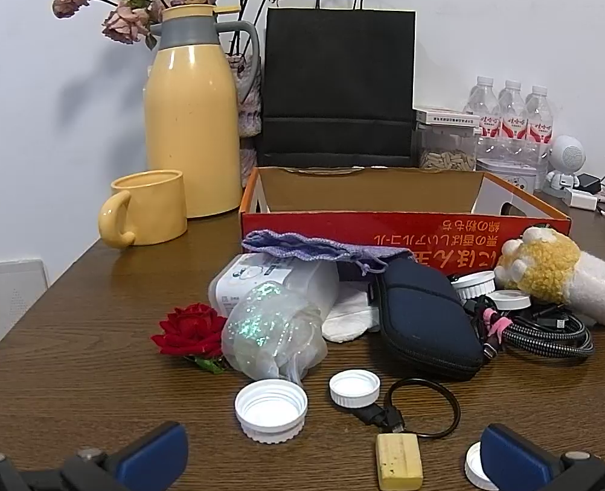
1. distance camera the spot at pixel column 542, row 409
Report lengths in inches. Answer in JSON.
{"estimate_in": 9.7}
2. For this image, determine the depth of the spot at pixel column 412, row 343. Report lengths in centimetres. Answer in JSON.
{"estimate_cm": 26.4}
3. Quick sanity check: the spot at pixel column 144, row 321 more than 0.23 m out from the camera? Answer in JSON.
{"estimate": true}
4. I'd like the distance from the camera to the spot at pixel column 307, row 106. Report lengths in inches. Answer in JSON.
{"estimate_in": 29.4}
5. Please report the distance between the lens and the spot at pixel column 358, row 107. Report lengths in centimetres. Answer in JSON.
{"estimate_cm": 74.2}
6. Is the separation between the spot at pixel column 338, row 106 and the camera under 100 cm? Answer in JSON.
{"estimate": true}
